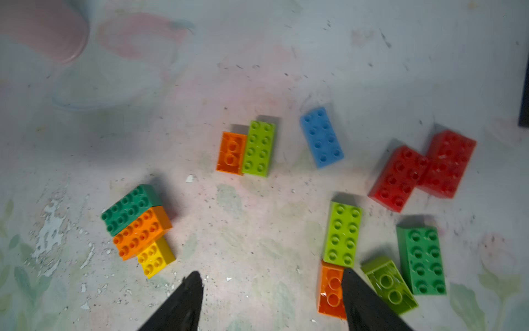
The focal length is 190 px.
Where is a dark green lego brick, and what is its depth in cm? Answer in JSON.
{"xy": [127, 209], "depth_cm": 24.7}
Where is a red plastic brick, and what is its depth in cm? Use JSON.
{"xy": [406, 166], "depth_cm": 20.8}
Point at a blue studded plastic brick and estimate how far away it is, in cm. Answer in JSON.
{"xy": [316, 127], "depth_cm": 22.8}
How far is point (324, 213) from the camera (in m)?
0.235
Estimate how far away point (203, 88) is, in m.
0.286
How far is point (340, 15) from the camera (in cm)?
25.9
